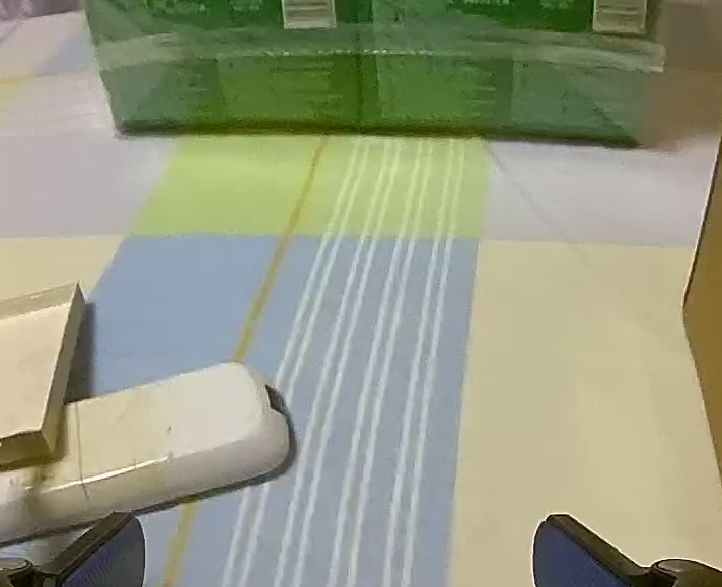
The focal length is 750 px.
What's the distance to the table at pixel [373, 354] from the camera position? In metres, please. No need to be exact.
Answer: roughly 0.25 m
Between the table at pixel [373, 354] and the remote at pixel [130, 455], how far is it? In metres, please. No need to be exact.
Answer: roughly 0.09 m
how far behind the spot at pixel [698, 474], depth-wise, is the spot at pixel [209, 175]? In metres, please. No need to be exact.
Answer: roughly 0.13 m
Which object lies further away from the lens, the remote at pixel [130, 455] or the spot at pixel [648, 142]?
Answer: the spot at pixel [648, 142]
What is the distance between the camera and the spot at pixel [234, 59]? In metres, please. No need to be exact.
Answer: roughly 0.33 m
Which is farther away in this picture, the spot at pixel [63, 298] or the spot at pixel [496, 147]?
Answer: the spot at pixel [496, 147]
